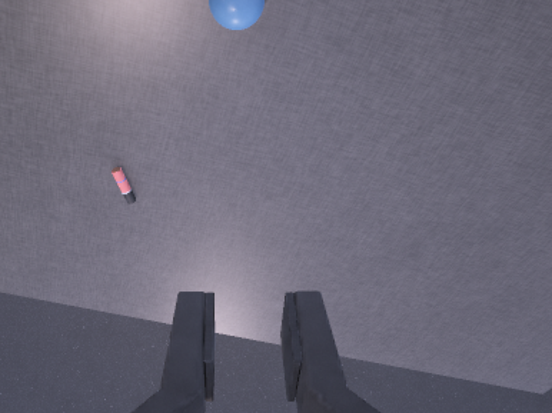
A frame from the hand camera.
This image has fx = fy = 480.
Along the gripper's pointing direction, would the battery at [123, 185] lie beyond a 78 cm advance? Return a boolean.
False
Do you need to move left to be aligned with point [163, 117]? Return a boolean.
True
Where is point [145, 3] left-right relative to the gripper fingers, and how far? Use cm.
Left 7.2 cm
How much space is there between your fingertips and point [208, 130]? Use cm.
35.9 cm
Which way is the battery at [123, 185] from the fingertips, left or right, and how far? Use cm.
Left 11.5 cm
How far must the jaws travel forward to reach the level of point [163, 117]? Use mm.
328 mm
